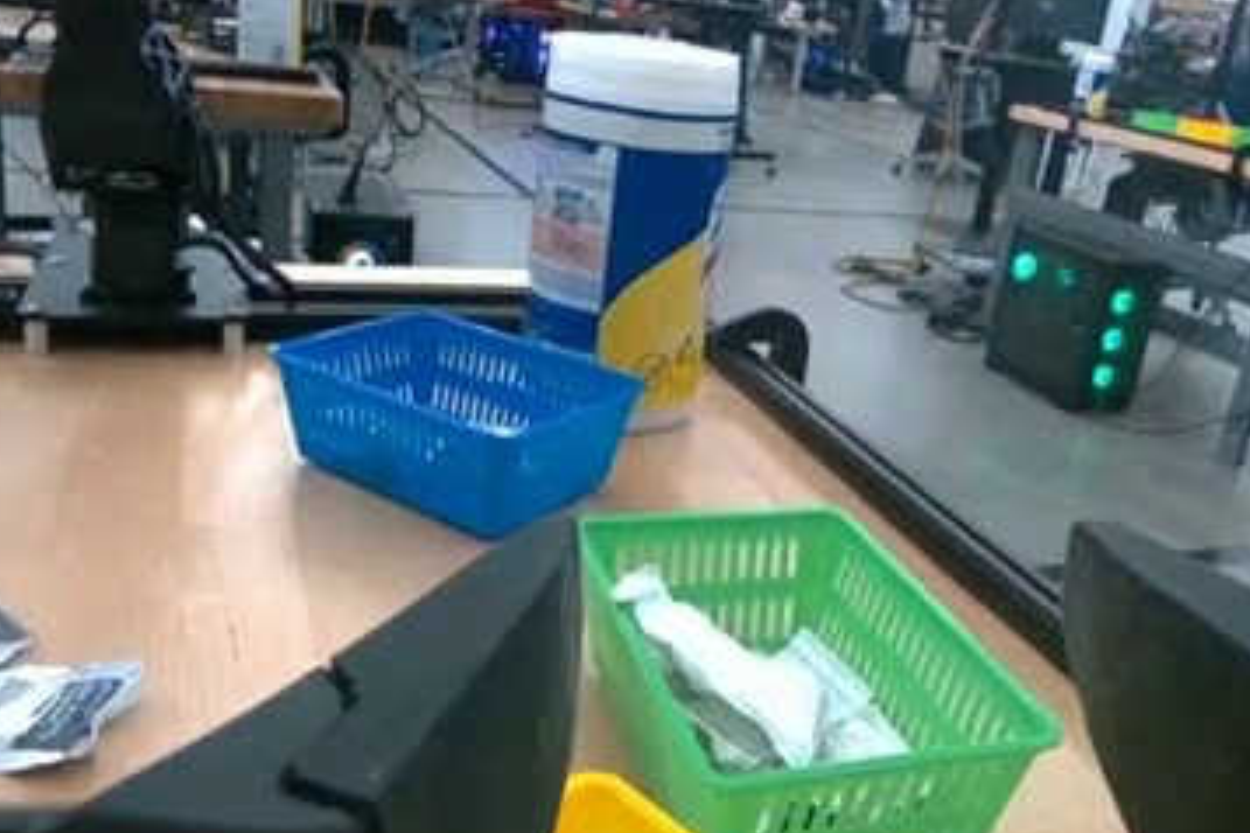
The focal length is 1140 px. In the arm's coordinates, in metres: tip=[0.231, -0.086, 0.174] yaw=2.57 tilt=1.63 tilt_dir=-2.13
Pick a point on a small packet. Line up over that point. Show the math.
Small packet: at (26, 726)
Where the gripper would land: below the image
Gap right in the image ≈ -0.202 m
Gap up in the image ≈ 0.214 m
Image right, in the arm's axes = (cos(yaw), sin(yaw)) = (cos(2.57), sin(2.57)) = (-0.841, 0.541)
Image up, in the arm's axes = (-sin(yaw), cos(yaw)) = (-0.541, -0.841)
Move = gap right * image right + gap up * image up = -0.202 * (-0.841, 0.541) + 0.214 * (-0.541, -0.841) = (0.054, -0.289) m
Goal = tip + move = (0.231, -0.086) + (0.054, -0.289) = (0.285, -0.375) m
Distance to move = sqrt(0.054^2 + (-0.289)^2) = 0.294 m
Lined up before moving (within 0.02 m)? 0.294 >= 0.02, so no
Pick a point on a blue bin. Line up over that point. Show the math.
Blue bin: at (456, 442)
Where the gripper would land: below the image
Gap right in the image ≈ -0.104 m
Gap up in the image ≈ 0.385 m
Image right, in the arm's axes = (cos(yaw), sin(yaw)) = (cos(2.57), sin(2.57)) = (-0.841, 0.541)
Image up, in the arm's axes = (-sin(yaw), cos(yaw)) = (-0.541, -0.841)
Move = gap right * image right + gap up * image up = -0.104 * (-0.841, 0.541) + 0.385 * (-0.541, -0.841) = (-0.121, -0.380) m
Goal = tip + move = (0.231, -0.086) + (-0.121, -0.380) = (0.110, -0.466) m
Distance to move = sqrt((-0.121)^2 + (-0.380)^2) = 0.399 m
Lined up before moving (within 0.02 m)? 0.399 >= 0.02, so no
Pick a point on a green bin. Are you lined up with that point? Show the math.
Green bin: at (828, 827)
Where the gripper would land: below the image
Gap right in the image ≈ 0.051 m
Gap up in the image ≈ 0.185 m
Image right, in the arm's axes = (cos(yaw), sin(yaw)) = (cos(2.57), sin(2.57)) = (-0.841, 0.541)
Image up, in the arm's axes = (-sin(yaw), cos(yaw)) = (-0.541, -0.841)
Move = gap right * image right + gap up * image up = 0.051 * (-0.841, 0.541) + 0.185 * (-0.541, -0.841) = (-0.143, -0.128) m
Goal = tip + move = (0.231, -0.086) + (-0.143, -0.128) = (0.088, -0.214) m
Distance to move = sqrt((-0.143)^2 + (-0.128)^2) = 0.192 m
Lined up (within 0.02 m)? 0.192 >= 0.02, so no
